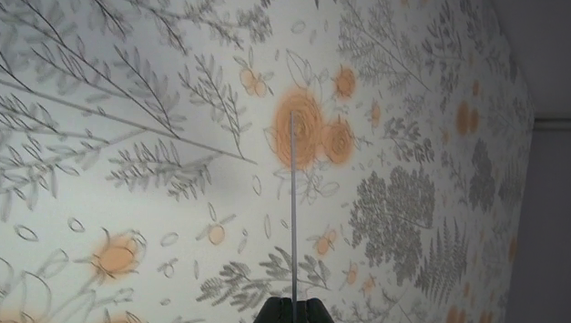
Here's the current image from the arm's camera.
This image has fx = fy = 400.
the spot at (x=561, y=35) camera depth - 20.5 in
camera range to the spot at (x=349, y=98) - 10.4 in
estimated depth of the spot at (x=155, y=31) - 6.2 in
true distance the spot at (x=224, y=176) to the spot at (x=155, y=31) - 2.8 in
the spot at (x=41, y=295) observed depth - 5.2 in
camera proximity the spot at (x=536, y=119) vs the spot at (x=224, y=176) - the spot at (x=224, y=176)
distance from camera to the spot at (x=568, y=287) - 27.0 in
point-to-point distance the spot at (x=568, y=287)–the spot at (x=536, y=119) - 12.6 in
